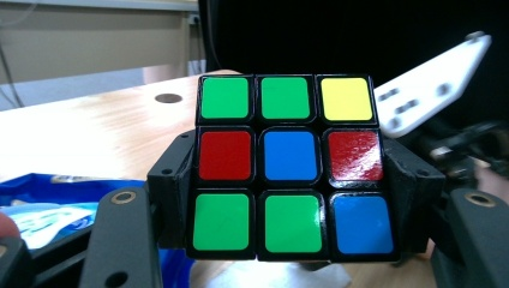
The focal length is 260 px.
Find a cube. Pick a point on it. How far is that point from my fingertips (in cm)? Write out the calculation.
Where the fingertips would meet: at (277, 148), depth: about 11.2 cm
Cube: at (289, 165), depth: about 8.2 cm
Forward = object depth - fingertip depth = 8.2 - 11.2 = -3.0 cm
Right of the fingertips: about 0.1 cm
Down from the fingertips: about 0.5 cm
Total distance = sqrt(forward^2 + right^2 + down^2) = sqrt((-3.0)^2 + 0.1^2 + 0.5^2) = 3.0 cm
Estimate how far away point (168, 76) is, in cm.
186.2
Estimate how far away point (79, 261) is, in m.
0.061
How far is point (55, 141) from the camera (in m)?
0.324
